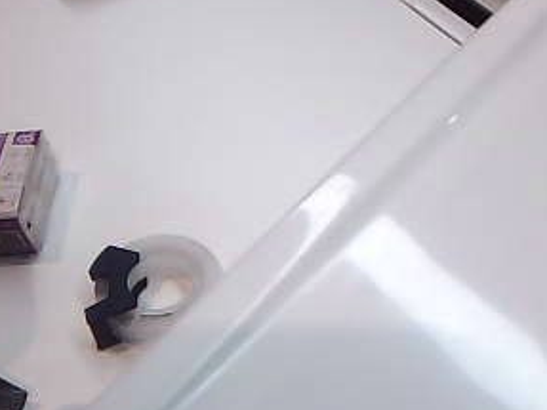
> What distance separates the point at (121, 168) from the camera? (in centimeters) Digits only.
41.0
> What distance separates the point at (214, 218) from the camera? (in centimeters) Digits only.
37.9
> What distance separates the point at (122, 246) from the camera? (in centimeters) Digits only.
37.5
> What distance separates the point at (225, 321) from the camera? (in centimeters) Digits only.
13.9
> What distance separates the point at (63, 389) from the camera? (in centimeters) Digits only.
32.7
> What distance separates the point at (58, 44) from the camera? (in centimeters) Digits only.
48.5
